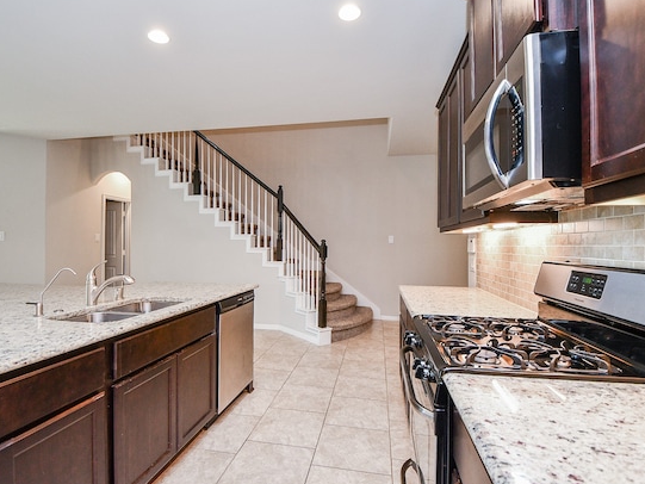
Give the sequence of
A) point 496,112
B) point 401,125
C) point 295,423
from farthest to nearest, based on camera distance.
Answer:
point 401,125
point 295,423
point 496,112

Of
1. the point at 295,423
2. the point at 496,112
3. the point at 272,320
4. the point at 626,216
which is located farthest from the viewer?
the point at 272,320

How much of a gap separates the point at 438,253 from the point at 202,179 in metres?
3.73

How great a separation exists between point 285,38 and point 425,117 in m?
1.98

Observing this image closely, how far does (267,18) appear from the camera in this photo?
213 cm

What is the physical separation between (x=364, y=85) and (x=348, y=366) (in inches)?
103

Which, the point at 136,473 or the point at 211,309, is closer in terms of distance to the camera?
the point at 136,473

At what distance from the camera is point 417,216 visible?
555cm

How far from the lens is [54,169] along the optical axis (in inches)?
192

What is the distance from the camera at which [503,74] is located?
1.06 meters

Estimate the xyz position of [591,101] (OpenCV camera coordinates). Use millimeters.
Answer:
(595, -310, 817)

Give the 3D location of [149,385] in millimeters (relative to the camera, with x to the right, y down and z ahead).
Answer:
(-833, 691, 1703)

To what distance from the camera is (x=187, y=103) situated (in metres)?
3.44

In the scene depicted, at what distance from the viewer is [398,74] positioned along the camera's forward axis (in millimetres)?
2849

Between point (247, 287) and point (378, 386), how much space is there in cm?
140

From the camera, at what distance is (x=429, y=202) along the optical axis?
552cm

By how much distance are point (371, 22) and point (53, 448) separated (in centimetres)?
257

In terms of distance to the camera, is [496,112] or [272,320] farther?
[272,320]

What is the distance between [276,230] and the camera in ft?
18.1

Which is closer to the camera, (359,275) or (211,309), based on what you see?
(211,309)

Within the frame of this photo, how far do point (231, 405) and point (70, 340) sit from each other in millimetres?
1640

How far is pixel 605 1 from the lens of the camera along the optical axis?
776mm

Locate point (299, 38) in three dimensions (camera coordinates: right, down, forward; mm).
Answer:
(-150, -1327, 2344)
